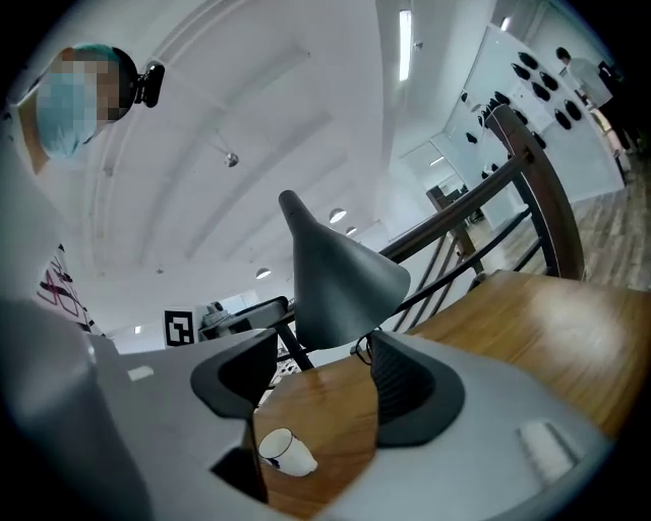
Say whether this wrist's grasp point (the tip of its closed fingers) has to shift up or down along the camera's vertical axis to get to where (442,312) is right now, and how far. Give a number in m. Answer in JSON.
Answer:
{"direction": "down", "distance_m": 0.160}

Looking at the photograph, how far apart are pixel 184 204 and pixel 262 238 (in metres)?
3.21

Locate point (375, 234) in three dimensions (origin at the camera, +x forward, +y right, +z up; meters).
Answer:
(6.891, 2.491, 0.998)

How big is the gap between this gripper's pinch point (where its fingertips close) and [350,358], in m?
0.61

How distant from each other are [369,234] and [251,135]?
238.57 inches

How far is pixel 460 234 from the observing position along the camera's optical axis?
1593 millimetres

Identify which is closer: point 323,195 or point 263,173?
point 263,173

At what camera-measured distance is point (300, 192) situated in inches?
177.09

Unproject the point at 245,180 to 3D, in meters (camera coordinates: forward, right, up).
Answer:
(3.005, -1.682, 1.663)

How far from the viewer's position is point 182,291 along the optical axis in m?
4.06

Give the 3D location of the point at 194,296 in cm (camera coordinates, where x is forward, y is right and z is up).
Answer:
(458.8, -462.6, -147.8)

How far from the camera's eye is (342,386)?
0.42m

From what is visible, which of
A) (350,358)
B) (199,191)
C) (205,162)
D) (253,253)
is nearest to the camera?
(350,358)

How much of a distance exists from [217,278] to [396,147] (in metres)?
6.95

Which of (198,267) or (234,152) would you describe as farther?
(198,267)

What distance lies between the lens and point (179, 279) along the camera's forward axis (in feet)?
12.51

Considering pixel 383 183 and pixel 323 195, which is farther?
pixel 323 195

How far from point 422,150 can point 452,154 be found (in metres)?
0.67

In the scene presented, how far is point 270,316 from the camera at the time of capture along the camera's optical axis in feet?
0.70

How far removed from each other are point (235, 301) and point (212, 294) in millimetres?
1215

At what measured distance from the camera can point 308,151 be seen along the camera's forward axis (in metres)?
3.19

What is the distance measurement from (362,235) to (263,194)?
4.87 m

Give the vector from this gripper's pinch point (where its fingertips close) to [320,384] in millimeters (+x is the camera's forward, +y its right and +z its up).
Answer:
(380, 3, -432)

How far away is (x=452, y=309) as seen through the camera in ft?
1.48

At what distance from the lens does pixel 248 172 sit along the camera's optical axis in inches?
112.77

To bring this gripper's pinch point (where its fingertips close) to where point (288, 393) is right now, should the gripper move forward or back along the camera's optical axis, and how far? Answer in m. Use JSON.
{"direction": "forward", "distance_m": 0.397}

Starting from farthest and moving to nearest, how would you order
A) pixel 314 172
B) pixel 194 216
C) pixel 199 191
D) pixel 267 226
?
pixel 267 226
pixel 314 172
pixel 194 216
pixel 199 191
